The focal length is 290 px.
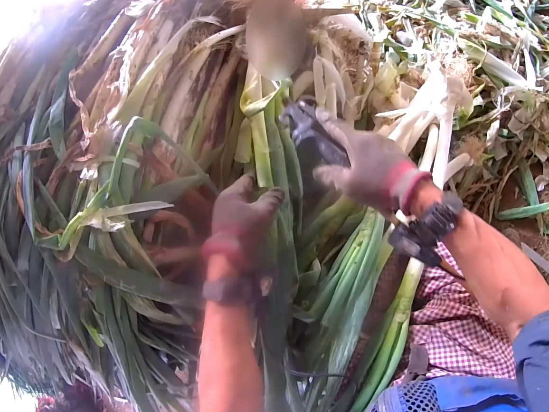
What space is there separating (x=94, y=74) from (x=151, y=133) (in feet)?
0.711

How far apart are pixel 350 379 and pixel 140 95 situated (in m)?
0.550

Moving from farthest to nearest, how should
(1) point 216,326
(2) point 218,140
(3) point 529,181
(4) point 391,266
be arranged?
(3) point 529,181 > (2) point 218,140 > (4) point 391,266 > (1) point 216,326

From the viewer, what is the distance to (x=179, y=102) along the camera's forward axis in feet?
1.430

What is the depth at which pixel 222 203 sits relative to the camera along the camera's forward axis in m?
0.369

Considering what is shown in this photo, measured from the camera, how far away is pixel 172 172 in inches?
17.47

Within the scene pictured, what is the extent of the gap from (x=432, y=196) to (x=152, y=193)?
1.296 ft

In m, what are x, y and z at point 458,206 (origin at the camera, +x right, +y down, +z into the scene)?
(0.188, -0.002, 0.255)

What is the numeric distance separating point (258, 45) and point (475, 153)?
455mm

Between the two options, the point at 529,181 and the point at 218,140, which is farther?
the point at 529,181

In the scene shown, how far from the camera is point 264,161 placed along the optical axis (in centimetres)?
41.9

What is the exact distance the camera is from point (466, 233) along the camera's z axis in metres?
0.253

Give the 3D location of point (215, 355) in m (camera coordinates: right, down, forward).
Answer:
(-0.067, 0.168, 0.293)

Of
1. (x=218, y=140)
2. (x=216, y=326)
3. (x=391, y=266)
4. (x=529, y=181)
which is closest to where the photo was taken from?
(x=216, y=326)

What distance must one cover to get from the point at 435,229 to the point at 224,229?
0.238 metres

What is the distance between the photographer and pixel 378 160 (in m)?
0.298

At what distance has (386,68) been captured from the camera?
1.597 ft

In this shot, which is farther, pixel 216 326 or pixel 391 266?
pixel 391 266

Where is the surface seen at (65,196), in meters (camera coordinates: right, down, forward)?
(-0.333, -0.020, 0.377)

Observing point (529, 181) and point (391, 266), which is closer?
point (391, 266)

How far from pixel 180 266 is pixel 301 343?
24.1 centimetres

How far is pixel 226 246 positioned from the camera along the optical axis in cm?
33.4

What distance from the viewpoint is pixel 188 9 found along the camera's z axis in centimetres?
44.1
